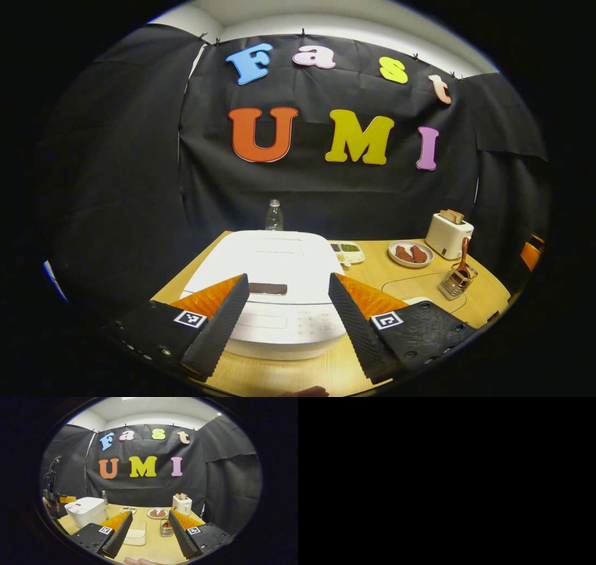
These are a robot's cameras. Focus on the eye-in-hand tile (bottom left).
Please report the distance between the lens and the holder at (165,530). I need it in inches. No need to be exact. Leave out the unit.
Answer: 12
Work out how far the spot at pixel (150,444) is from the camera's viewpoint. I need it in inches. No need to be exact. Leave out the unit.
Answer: 37
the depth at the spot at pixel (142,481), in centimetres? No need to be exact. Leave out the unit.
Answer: 97
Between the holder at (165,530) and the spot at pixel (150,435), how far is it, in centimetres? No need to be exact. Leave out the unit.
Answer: 124
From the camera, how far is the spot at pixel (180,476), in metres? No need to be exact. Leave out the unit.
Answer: 0.96
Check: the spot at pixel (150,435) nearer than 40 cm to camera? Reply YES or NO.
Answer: NO.
